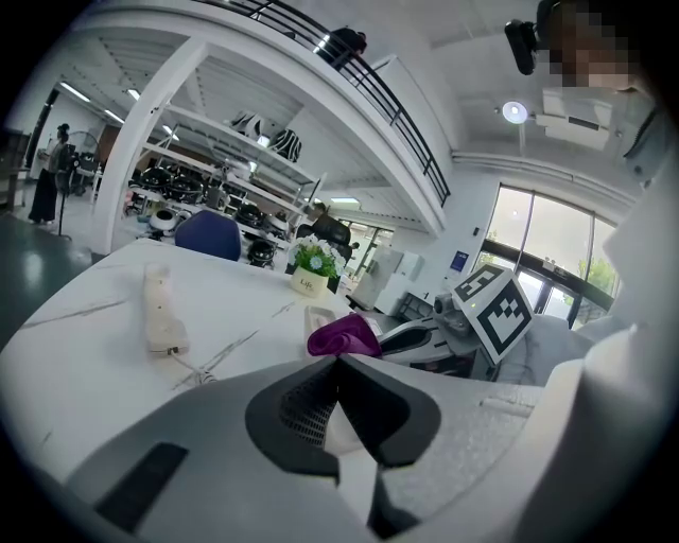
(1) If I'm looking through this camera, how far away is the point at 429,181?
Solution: About 9.8 ft.
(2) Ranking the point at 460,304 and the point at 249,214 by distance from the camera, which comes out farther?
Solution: The point at 249,214.
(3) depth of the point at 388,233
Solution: About 15.5 ft.
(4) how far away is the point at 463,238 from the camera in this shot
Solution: About 10.3 ft.
